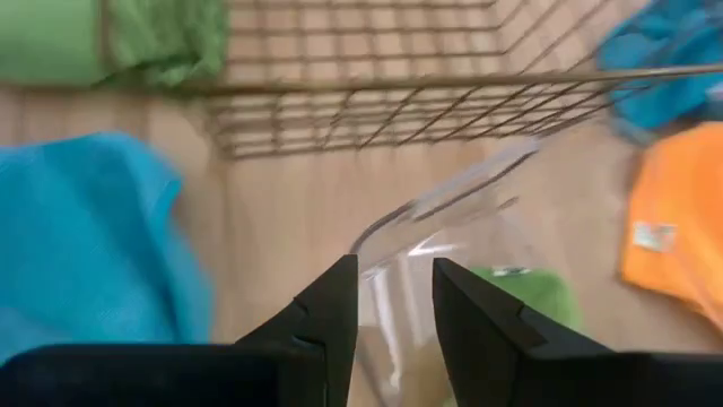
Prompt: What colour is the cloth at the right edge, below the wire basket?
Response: Orange

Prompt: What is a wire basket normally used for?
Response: Holding and storing things

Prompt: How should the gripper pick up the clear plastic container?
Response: Gently, by its rim

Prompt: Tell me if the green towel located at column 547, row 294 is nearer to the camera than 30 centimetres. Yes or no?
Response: yes

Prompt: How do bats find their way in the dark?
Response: Many bats make high-pitched sounds and listen for the echoes.

